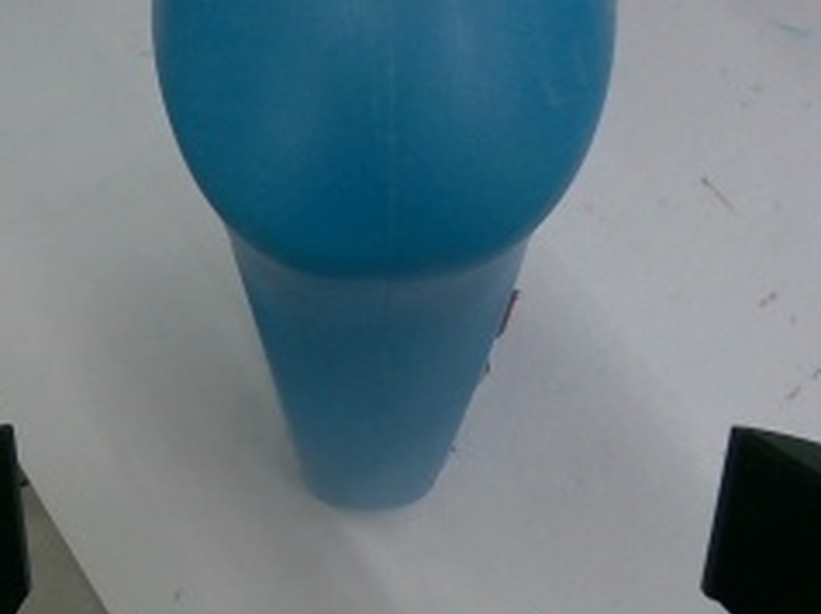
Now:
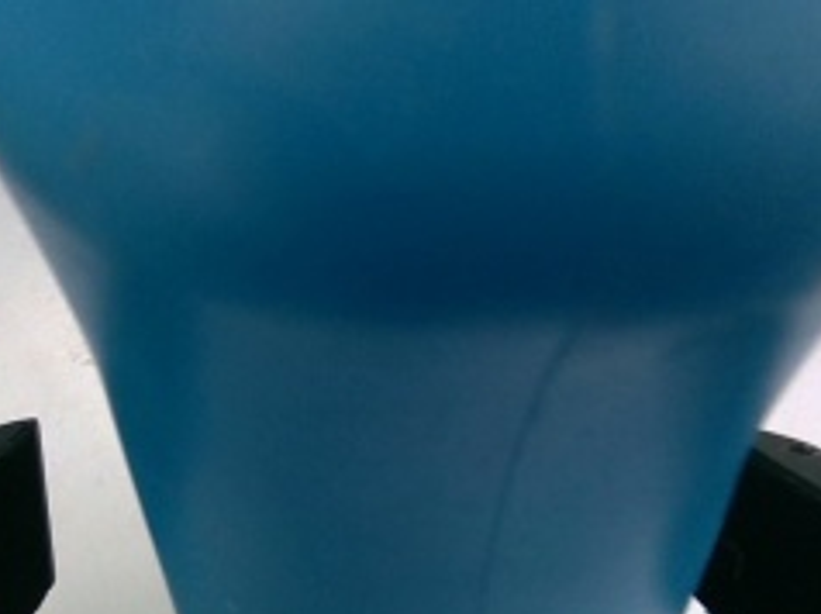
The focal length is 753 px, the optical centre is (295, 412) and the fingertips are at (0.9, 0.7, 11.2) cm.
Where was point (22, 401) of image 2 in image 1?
[94, 92]
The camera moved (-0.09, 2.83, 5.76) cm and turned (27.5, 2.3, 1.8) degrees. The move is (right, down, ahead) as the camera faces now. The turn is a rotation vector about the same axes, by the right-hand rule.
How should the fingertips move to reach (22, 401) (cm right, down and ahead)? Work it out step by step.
In image 1: (94, 92)
Lens distortion: small
Without the rotation = (94, 92) rotated by (-27.5, -2.3, -1.8) degrees = (74, 476)
Disparity in y = 476 - 401 = 75 px
Pixels from centre = 476 - 412 = 64 px
Depth = (focal length * move down - pixels from centre * move ahead) / disparity = (753 * 2.83 - 64 * 5.76) / 75 = (2130.99 - 368.64) / 75 = 1762.35 / 75 = 23.5 cm
Right of the camera = (x - centre x) * depth / focal length = (22 - 295) * 23.5 / 753 = -8.5 cm
Down from the camera = (y - centre y) * depth / focal length = (401 - 412) * 23.5 / 753 = -0.3 cm
From the fingertips = (right, down, depth) - fingertips = (-8.5, -0.3, 23.5) - (0.9, 0.7, 11.2) = (-9.4, -1.0, 12.3) cm
Between the fingers? no
